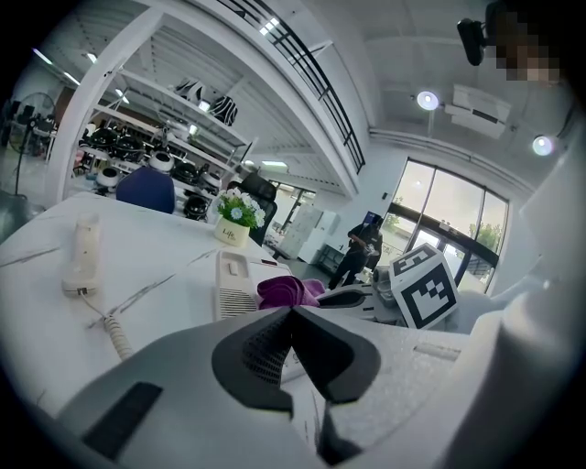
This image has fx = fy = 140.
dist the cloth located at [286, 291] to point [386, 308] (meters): 0.13
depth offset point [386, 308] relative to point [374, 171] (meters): -3.47
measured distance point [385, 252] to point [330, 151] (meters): 2.92
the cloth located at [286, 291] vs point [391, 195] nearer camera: cloth located at [286, 291]
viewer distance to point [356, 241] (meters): 2.17
